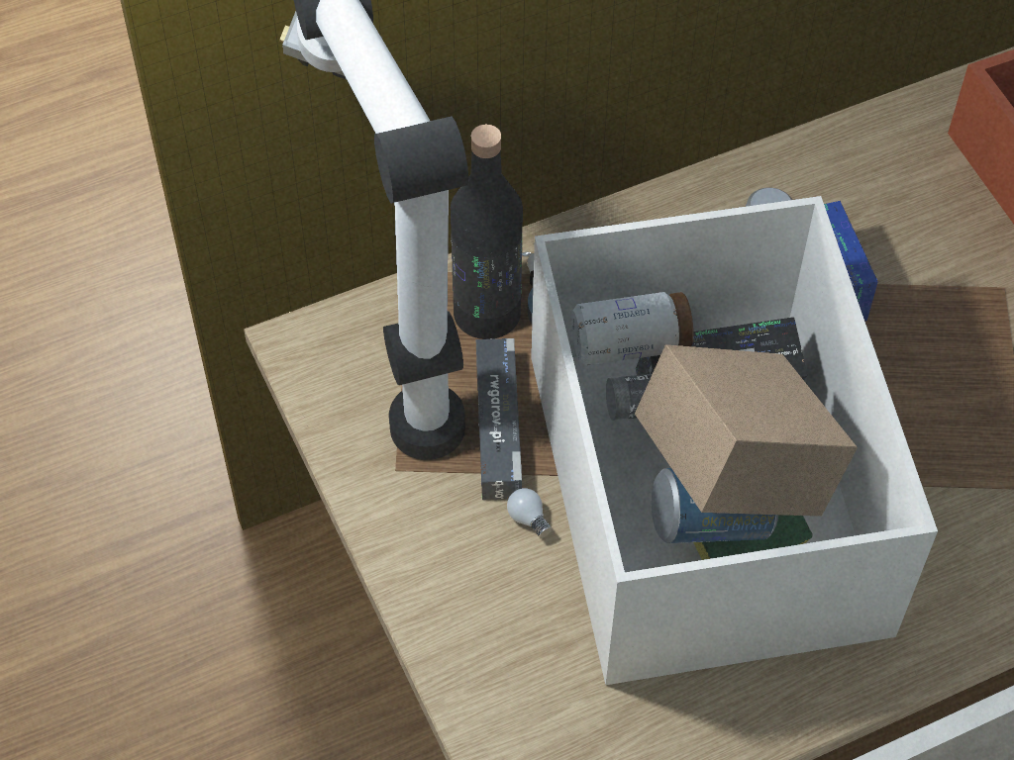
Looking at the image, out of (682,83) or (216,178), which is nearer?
(216,178)

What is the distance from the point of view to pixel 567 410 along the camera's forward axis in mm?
1882

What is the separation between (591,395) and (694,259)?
0.196m

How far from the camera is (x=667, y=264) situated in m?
2.007

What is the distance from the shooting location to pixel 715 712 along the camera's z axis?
189.1 centimetres

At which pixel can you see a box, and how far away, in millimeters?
(744, 431), 1768 millimeters

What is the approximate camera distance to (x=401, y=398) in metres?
2.050

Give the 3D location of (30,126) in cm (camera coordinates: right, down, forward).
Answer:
(-85.1, -45.3, 341.6)

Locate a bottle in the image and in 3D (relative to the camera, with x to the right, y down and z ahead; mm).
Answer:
(486,243), at (-21, -142, 1991)

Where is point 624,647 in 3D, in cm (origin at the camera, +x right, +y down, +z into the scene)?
(11.3, 25.7, 183.9)

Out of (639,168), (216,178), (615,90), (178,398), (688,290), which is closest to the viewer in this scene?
(688,290)

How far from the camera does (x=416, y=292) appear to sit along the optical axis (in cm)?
179.9

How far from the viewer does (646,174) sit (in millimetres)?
2687

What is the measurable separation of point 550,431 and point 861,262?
1.290 feet

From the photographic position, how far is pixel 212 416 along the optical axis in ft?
10.100

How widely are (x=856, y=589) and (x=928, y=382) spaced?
369 mm

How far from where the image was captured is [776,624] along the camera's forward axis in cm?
185.9

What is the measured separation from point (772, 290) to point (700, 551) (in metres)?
0.312

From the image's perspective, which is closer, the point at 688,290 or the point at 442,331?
the point at 442,331
